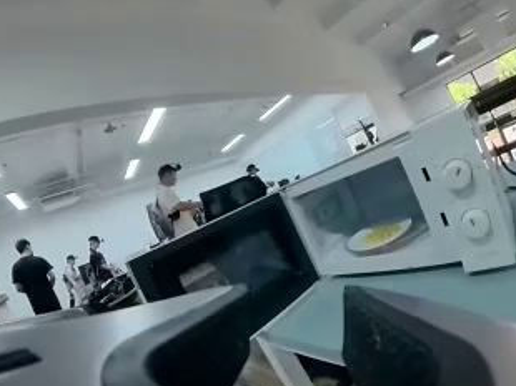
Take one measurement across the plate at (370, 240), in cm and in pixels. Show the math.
Actual size ≈ 14.7 cm
Opposite edges: (346, 246), (409, 228)
Size in the image = √((409 - 346)² + (246 - 228)²) = 66 px
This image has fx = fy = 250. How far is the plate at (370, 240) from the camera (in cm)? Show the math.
Depth = focal length × actual size / size in the image = 250 × 14.7 / 66 = 55.7 cm
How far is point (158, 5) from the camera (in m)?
2.385
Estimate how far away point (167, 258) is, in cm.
40.4
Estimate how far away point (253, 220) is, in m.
0.537
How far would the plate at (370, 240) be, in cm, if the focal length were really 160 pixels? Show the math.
Depth = focal length × actual size / size in the image = 160 × 14.7 / 66 = 35.6 cm
